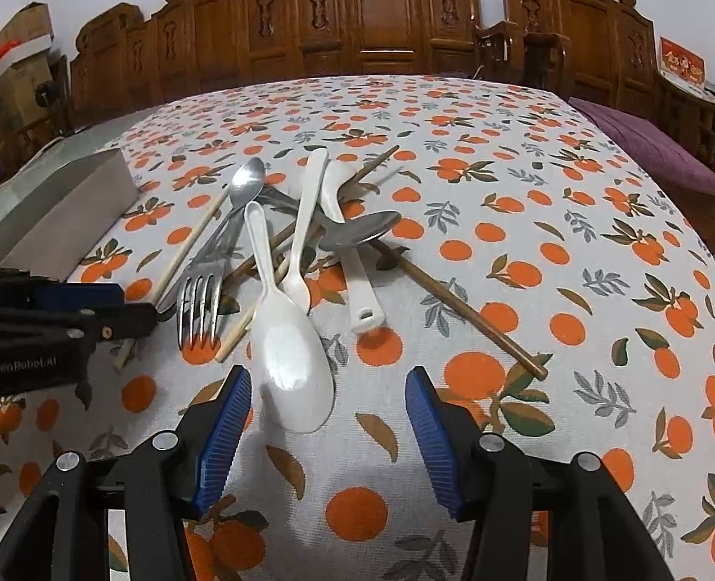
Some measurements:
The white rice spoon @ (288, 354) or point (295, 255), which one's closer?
The white rice spoon @ (288, 354)
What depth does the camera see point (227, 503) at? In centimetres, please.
10.6 centimetres
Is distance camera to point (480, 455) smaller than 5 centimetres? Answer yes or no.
No
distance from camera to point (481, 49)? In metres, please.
0.875 metres
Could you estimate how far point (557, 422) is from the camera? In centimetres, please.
12.2 centimetres
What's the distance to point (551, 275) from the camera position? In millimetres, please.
182 millimetres
